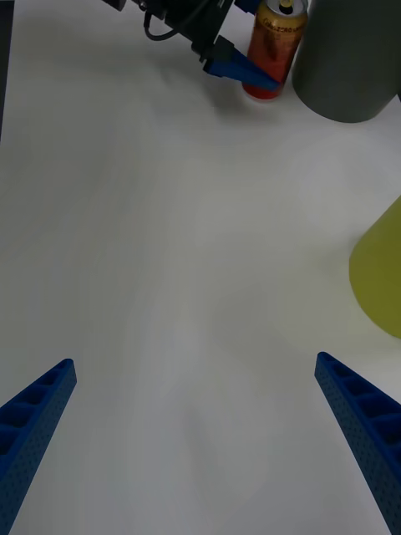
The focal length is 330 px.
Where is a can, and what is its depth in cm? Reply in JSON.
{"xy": [277, 32], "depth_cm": 40.2}
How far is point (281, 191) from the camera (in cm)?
44.0
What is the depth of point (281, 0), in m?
0.389
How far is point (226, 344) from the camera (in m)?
0.354
